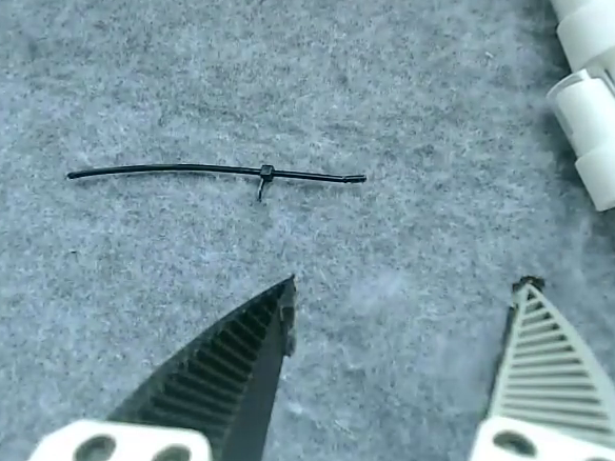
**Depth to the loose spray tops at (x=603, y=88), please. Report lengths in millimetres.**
144mm

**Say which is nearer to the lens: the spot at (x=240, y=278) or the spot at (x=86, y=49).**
the spot at (x=240, y=278)

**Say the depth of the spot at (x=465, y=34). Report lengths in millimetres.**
169mm

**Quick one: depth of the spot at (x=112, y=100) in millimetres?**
184mm

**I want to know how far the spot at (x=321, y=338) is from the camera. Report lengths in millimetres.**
156mm

